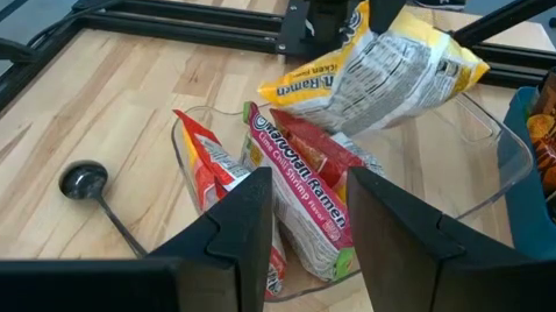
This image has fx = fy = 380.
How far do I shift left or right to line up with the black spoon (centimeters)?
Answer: 20.3 to the left
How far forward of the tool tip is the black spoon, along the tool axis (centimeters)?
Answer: 22.6
